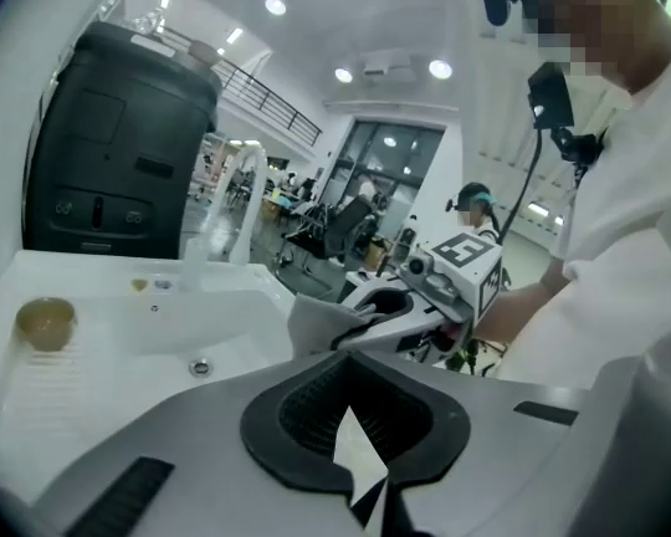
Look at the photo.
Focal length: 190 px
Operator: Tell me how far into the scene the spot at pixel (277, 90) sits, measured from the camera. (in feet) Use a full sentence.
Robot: The spot at pixel (277, 90) appears at a camera distance of 13.5ft.
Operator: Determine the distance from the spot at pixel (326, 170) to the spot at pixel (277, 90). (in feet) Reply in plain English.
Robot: Straight-line distance, the spot at pixel (326, 170) to the spot at pixel (277, 90): 9.9ft.
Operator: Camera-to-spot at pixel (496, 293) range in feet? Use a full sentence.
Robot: The spot at pixel (496, 293) is at a depth of 0.6ft.
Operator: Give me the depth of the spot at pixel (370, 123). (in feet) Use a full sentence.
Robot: The depth of the spot at pixel (370, 123) is 17.1ft.
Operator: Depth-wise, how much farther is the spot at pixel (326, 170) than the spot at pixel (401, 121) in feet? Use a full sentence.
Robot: Compared with the spot at pixel (401, 121), the spot at pixel (326, 170) is farther from the lens by 5.2ft.
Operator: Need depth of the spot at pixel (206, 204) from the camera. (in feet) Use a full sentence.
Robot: The spot at pixel (206, 204) lies at roughly 10.8ft from the camera.
